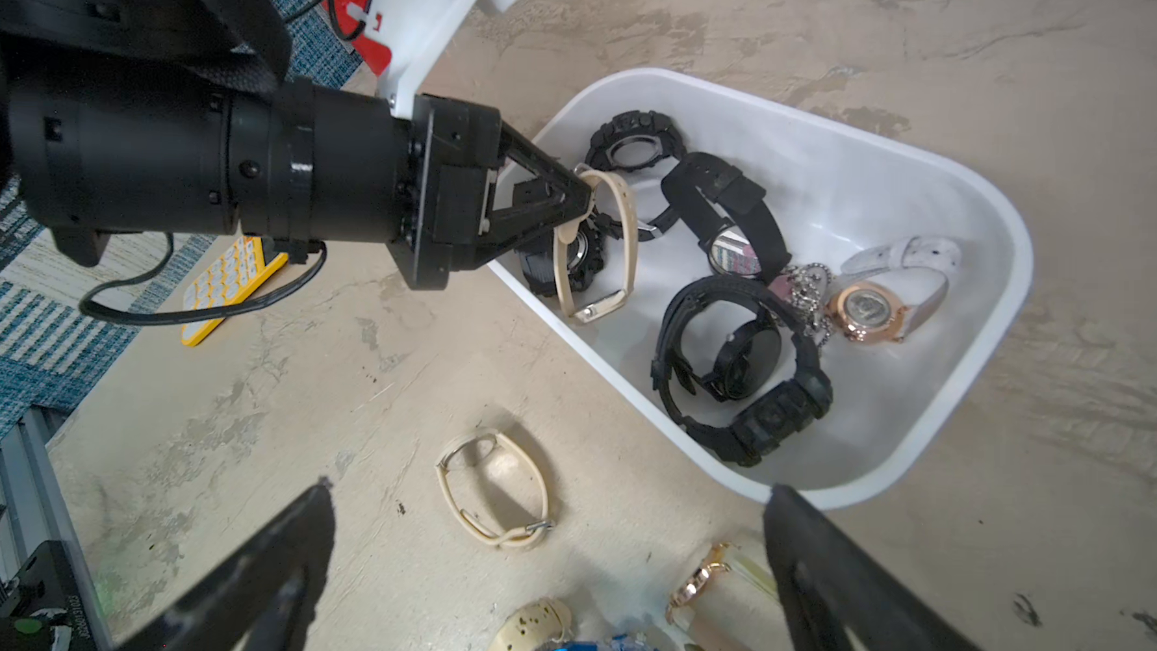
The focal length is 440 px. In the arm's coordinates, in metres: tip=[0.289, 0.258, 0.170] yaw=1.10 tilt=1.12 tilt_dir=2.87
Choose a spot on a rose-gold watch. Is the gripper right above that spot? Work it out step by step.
Rose-gold watch: pixel (703, 585)
Where the gripper would land: (670, 565)
Offset right in the picture ≈ 0.015 m
Offset up in the picture ≈ -0.007 m
Picture right, in the arm's axes = (cos(yaw), sin(yaw)) = (cos(1.10), sin(1.10)) = (0.454, 0.891)
Picture up, in the arm's axes = (-sin(yaw), cos(yaw)) = (-0.891, 0.454)
Move = offset right · picture right + offset up · picture up = 0.015 · (0.454, 0.891) + (-0.007) · (-0.891, 0.454) = (0.013, 0.010) m
Target = tip + move = (0.289, 0.258) + (0.013, 0.010) = (0.302, 0.268) m
Length of the move = √(0.013² + 0.010²) = 0.016 m
Lined up (within 0.02 m)? 0.016 < 0.02, so yes
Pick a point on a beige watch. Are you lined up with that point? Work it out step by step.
Beige watch: pixel (562, 273)
Where the gripper would land: (670, 565)
Offset right in the picture ≈ -0.036 m
Offset up in the picture ≈ 0.134 m
Picture right, in the arm's axes = (cos(yaw), sin(yaw)) = (cos(1.10), sin(1.10)) = (0.454, 0.891)
Picture up, in the arm's axes = (-sin(yaw), cos(yaw)) = (-0.891, 0.454)
Move = offset right · picture right + offset up · picture up = -0.036 · (0.454, 0.891) + 0.134 · (-0.891, 0.454) = (-0.136, 0.029) m
Target = tip + move = (0.289, 0.258) + (-0.136, 0.029) = (0.153, 0.287) m
Length of the move = √((-0.136)² + 0.029²) = 0.139 m
Lined up (within 0.02 m)? 0.139 ≥ 0.02, so no
